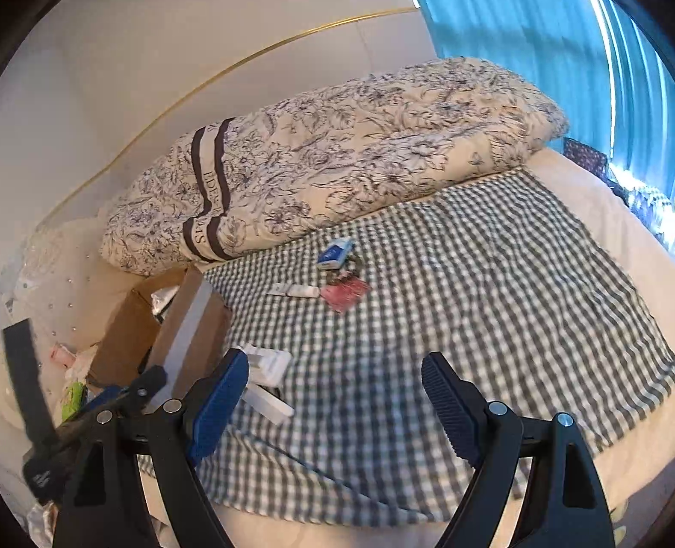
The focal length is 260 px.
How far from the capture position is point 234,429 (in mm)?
312

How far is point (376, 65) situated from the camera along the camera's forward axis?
950 mm

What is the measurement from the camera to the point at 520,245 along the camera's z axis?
35.3 centimetres

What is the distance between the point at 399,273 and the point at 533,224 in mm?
266

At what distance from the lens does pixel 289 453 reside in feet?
0.869

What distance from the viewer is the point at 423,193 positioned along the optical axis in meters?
0.536

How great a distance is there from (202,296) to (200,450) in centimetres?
42.0

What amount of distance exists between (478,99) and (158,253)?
105.6cm

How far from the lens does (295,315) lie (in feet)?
1.461

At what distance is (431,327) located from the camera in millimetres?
328

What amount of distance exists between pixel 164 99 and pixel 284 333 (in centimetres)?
149.6

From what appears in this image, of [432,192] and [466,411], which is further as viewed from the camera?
[432,192]

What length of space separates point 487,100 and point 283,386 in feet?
2.633

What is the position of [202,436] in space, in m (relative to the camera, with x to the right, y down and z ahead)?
(-0.042, 0.050, 0.063)

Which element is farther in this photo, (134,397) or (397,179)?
(397,179)

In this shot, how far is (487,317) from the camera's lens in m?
0.303

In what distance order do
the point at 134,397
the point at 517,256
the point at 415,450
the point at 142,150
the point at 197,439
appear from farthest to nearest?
the point at 142,150 → the point at 517,256 → the point at 415,450 → the point at 134,397 → the point at 197,439

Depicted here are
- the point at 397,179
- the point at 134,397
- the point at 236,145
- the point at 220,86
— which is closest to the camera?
the point at 134,397

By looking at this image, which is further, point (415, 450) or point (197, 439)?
point (415, 450)

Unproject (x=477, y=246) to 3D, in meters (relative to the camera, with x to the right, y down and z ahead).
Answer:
(0.231, -0.047, 0.390)

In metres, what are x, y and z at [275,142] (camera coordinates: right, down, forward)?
(-0.202, -0.429, 0.769)

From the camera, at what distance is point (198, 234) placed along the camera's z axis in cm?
64.4

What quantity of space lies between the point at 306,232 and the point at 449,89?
602 millimetres
